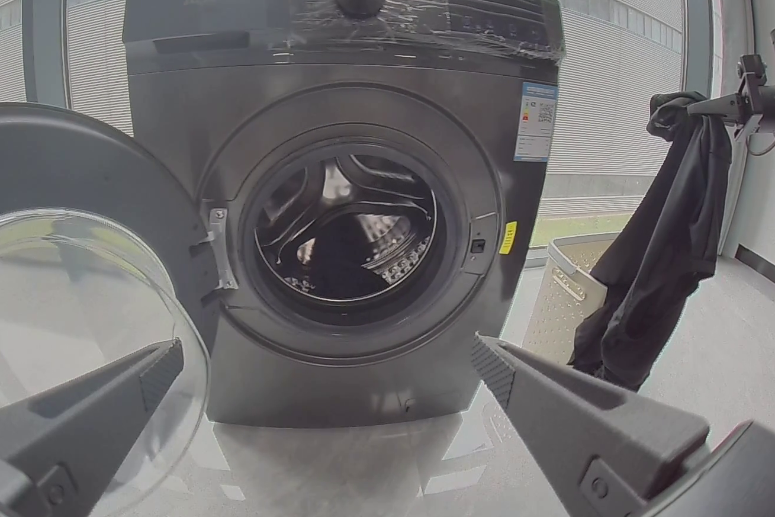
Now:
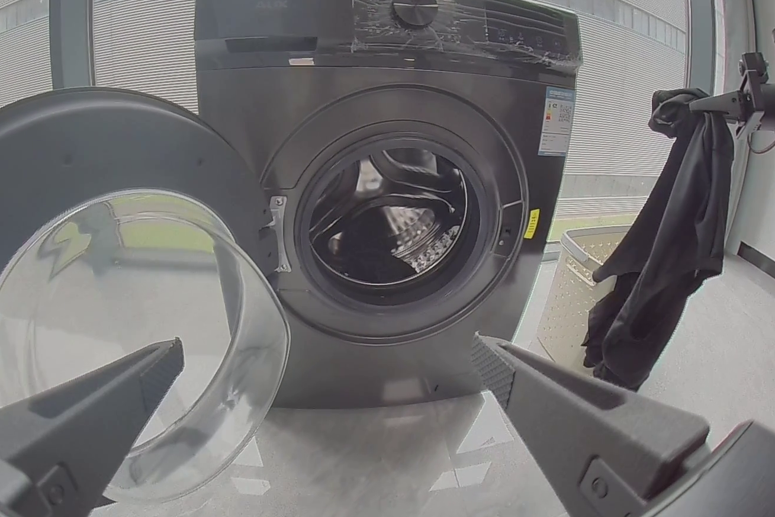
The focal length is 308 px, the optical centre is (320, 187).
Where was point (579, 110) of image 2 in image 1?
[572, 111]
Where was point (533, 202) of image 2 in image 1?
[509, 213]
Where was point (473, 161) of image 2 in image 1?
[438, 169]
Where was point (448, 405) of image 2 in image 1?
[422, 426]
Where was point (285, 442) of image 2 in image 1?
[247, 460]
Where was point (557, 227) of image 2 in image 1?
[545, 233]
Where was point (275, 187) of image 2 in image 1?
[217, 198]
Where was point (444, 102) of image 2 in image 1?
[401, 102]
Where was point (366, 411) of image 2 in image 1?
[334, 430]
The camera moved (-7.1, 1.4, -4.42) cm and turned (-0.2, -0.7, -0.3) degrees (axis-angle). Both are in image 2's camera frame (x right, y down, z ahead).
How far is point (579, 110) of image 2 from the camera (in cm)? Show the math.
Match in image 1: (572, 111)
Lens distortion: too large to triangulate
Depth by eye ≈ 106.0 cm
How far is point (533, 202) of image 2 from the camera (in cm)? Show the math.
Match in image 1: (509, 213)
Lens distortion: too large to triangulate
Depth by eye ≈ 45.9 cm
